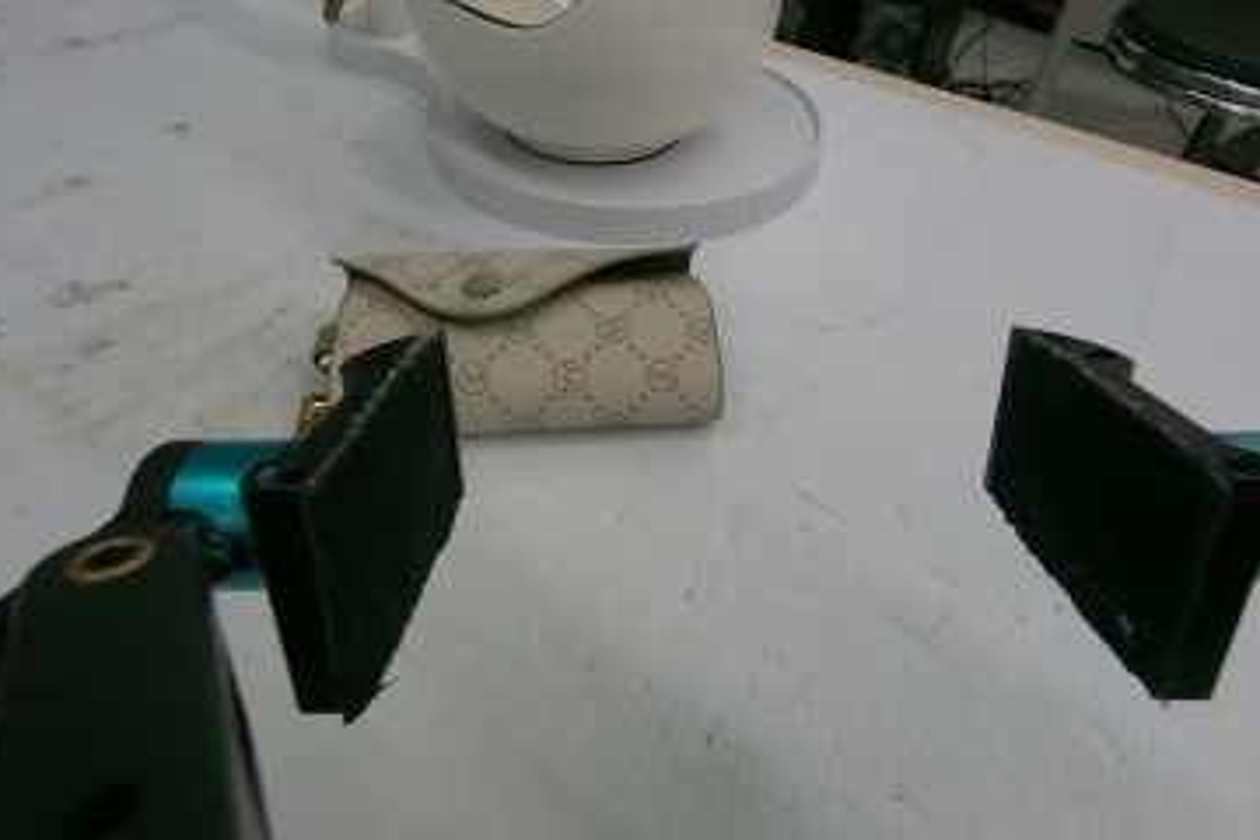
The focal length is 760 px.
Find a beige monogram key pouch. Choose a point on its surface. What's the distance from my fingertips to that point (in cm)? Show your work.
Where the fingertips would meet: pixel (724, 463), depth ≈ 11.2 cm
Beige monogram key pouch: pixel (579, 327), depth ≈ 20.1 cm
Ahead = object depth - fingertip depth = 20.1 - 11.2 = 8.9 cm
Right of the fingertips ≈ -3.1 cm
Down from the fingertips ≈ -3.1 cm
Straight-line distance = sqrt(ahead^2 + right^2 + down^2) = sqrt(8.9^2 + (-3.1)^2 + (-3.1)^2) = 9.9 cm
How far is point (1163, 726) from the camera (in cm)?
16.0
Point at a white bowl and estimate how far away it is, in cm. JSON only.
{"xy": [600, 78], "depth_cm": 24.0}
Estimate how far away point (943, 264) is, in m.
0.278
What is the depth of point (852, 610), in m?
0.175
